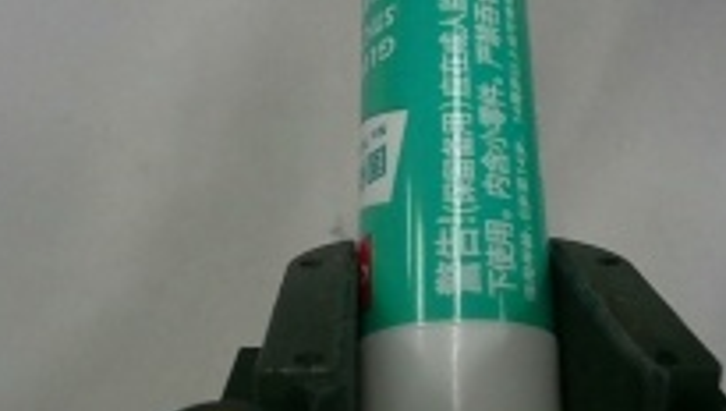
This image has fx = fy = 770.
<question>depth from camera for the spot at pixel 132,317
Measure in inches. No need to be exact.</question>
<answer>Roughly 6 inches</answer>
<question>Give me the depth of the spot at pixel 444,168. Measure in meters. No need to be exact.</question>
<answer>Roughly 0.08 meters</answer>
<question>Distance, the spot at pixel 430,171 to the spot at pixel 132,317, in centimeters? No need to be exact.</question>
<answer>Roughly 9 centimeters</answer>
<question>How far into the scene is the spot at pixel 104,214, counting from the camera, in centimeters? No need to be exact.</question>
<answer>Roughly 16 centimeters</answer>
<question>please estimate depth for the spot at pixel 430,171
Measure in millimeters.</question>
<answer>Roughly 82 millimeters</answer>
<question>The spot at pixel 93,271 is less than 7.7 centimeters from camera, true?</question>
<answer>No</answer>
